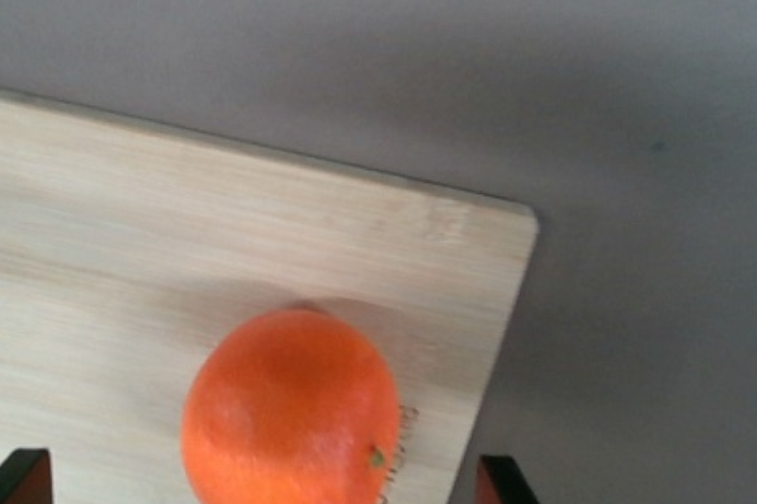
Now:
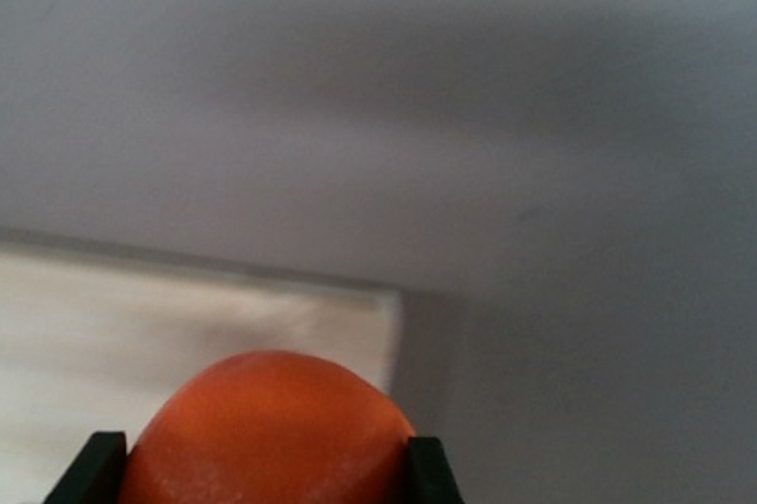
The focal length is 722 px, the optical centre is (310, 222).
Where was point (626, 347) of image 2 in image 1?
[728, 271]
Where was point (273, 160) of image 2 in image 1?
[443, 82]
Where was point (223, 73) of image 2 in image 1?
[410, 4]
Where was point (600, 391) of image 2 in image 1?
[700, 309]
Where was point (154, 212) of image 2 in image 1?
[335, 121]
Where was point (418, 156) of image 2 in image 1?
[567, 87]
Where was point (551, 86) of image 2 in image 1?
[689, 33]
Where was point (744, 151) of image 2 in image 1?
out of view
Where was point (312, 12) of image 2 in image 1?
out of view
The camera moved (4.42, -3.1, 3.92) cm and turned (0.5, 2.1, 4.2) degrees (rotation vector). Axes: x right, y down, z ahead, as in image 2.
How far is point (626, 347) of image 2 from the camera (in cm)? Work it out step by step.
Match in image 1: (728, 271)
Lens distortion: small
With the camera's turn undone = (728, 271) rotated by (-0.5, -2.1, -4.2) degrees = (696, 247)
Parallax in y = 247 - 347 = -100 px
Pixels from centre = 247 - 222 = 25 px
Depth = (focal length * move down - pixels from centre * move ahead) / parallax = (722 * (-3.1) - 25 * 3.92) / (-100) = (-2238.2 - 98) / (-100) = -2336.2 / (-100) = 23.4 cm
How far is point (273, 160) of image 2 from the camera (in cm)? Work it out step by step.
Match in image 1: (443, 82)
Lens distortion: small
With the camera's turn undone = (443, 82) rotated by (-0.5, -2.1, -4.2) degrees = (405, 81)
Parallax in x = 405 - 273 = 132 px
Pixels from centre = 405 - 310 = 95 px
Depth = (focal length * move right - pixels from centre * move ahead) / parallax = (722 * 4.42 - 95 * 3.92) / 132 = (3191.24 - 372.4) / 132 = 2818.84 / 132 = 21.4 cm
